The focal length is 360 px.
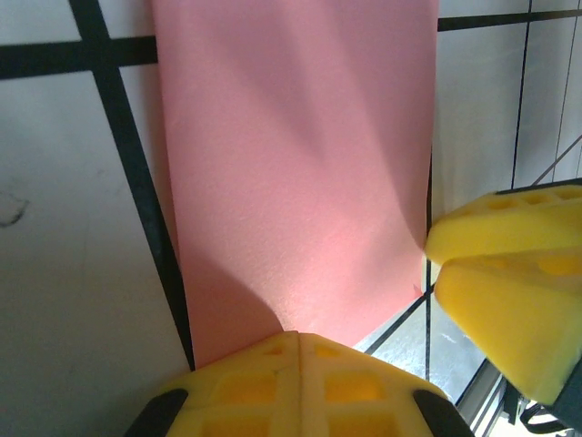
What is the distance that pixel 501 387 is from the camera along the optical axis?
286 millimetres

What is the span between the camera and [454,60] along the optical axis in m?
0.128

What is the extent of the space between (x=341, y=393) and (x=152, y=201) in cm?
5.3

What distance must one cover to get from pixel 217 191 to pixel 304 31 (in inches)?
1.57

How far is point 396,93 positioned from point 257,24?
0.174 ft

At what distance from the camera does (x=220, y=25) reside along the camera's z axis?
0.209 ft

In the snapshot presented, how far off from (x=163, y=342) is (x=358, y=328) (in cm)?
6.8

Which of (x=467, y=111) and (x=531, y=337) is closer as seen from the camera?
(x=531, y=337)

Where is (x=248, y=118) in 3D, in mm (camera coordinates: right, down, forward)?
(-8, -20, 72)

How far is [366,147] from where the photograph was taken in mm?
101

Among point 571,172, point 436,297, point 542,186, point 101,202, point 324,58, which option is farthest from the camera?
point 571,172

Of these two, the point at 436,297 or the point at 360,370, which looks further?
the point at 436,297

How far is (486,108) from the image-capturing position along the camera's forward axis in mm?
157

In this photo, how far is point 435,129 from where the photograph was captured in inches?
5.02

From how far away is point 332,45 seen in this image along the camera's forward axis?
8.4 cm

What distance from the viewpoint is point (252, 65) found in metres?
0.070

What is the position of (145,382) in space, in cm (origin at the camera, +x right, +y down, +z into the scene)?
(-2.7, 3.1, 6.8)

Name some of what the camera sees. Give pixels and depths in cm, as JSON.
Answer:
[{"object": "paper", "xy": [291, 164], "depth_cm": 8.2}]
